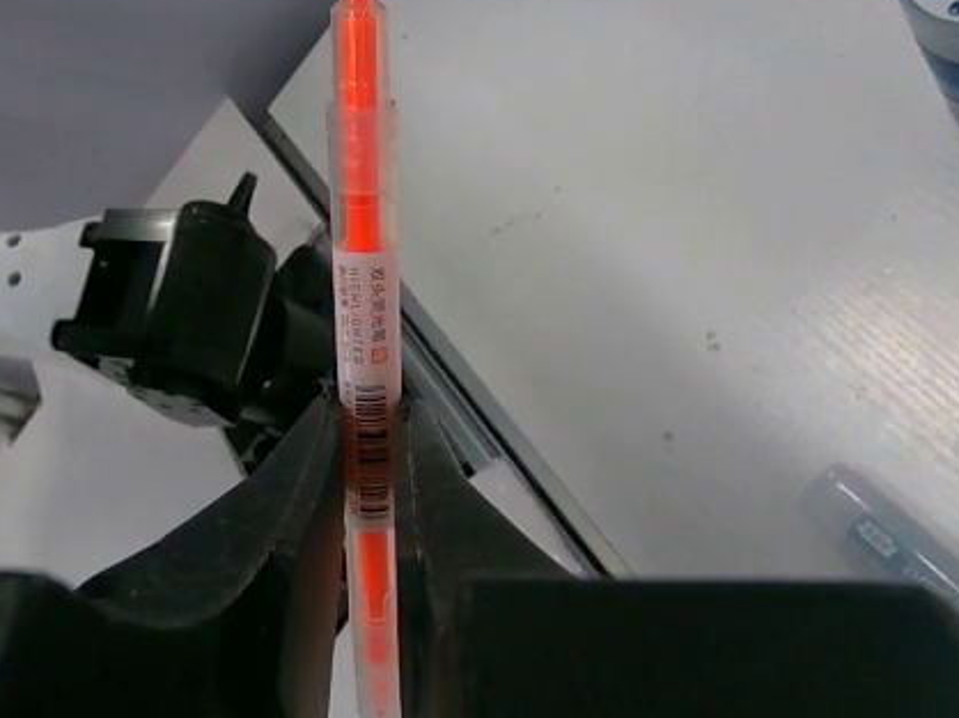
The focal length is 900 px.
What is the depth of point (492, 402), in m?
0.412
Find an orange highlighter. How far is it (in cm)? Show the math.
Position in the image: (363, 108)
Endpoints: (335, 337), (399, 335)
Size in pixels = sqrt((399 - 335)^2 + (337 - 335)^2) = 64 px
Actual size ≈ 1.0 cm
Depth = focal length * actual size / size in pixels = 900 * 1.0 / 64 = 14.1 cm
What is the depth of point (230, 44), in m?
0.648
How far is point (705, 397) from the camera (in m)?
0.342
